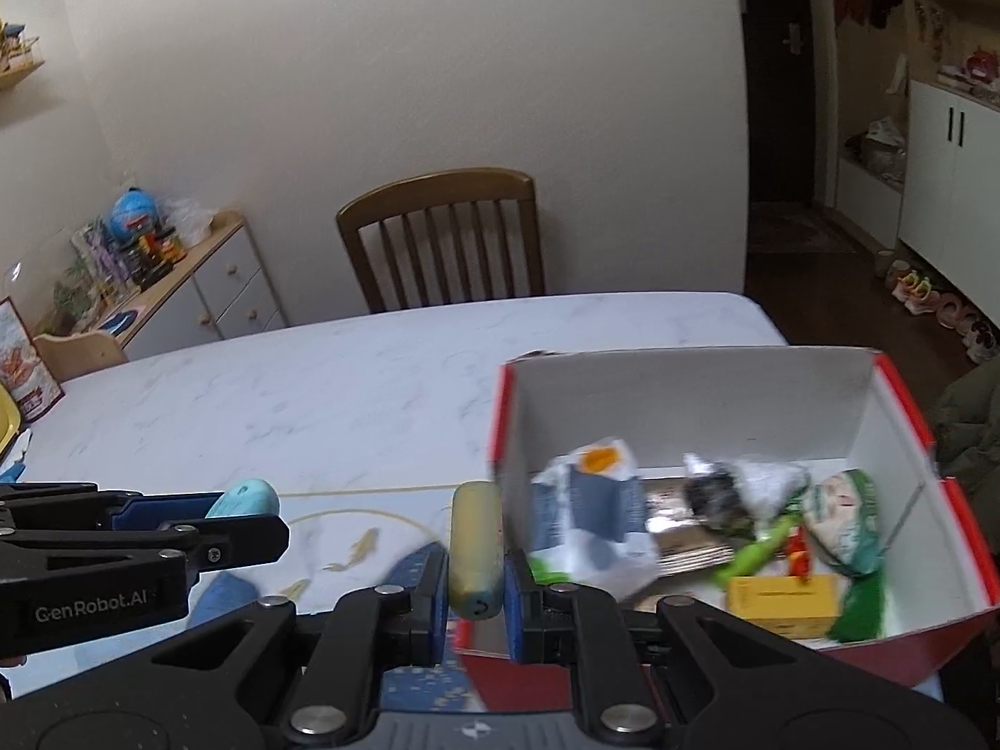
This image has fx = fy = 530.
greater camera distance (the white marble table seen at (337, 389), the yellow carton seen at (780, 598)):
white marble table
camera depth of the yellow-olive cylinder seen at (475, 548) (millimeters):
142
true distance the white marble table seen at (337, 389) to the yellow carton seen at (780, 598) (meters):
0.47
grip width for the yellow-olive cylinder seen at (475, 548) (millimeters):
15
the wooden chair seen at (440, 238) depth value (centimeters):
117
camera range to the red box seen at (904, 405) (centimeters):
26
